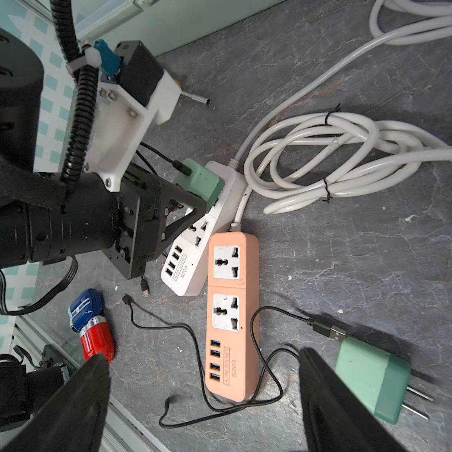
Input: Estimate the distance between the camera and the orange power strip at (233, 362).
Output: Around 26.7 centimetres.
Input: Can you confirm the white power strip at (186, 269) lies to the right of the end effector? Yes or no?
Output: No.
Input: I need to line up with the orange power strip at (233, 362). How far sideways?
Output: 3.3 centimetres to the right.
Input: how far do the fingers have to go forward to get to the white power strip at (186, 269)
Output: Around 20.4 centimetres.
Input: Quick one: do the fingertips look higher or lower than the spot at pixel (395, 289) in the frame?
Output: Lower.
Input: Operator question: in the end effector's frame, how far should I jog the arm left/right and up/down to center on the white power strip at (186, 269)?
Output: 1.9 centimetres to the left; 9.9 centimetres down.
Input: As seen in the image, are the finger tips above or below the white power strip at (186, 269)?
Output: Below.
